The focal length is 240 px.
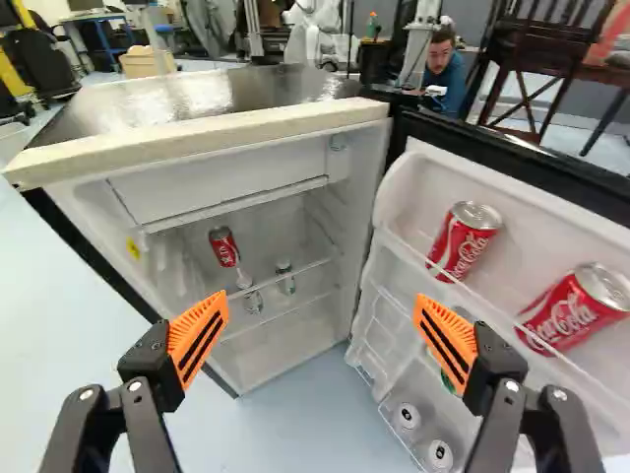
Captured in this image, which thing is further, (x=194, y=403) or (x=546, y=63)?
(x=546, y=63)

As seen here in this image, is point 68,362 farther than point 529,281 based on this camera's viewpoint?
Yes

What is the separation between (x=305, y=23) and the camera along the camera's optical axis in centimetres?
190.6

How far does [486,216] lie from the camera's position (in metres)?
0.275

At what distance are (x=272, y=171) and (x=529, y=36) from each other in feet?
6.161

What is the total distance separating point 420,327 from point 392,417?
72.5 cm

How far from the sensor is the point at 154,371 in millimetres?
105

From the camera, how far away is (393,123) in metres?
0.357

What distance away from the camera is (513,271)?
0.946 feet

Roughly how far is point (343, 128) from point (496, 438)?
0.342 m

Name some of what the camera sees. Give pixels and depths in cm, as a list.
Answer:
- white-lined fridge (218, 192): 38.8 cm

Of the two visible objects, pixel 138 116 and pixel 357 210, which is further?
pixel 357 210

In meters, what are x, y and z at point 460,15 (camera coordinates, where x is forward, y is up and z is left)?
(2.554, 2.593, -1.520)

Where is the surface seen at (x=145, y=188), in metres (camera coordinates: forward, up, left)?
(0.333, 0.082, 0.258)

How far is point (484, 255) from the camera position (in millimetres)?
311

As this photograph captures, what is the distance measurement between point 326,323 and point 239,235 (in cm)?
47.1

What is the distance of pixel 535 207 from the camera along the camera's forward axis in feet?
0.822

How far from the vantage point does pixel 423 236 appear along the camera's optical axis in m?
0.382
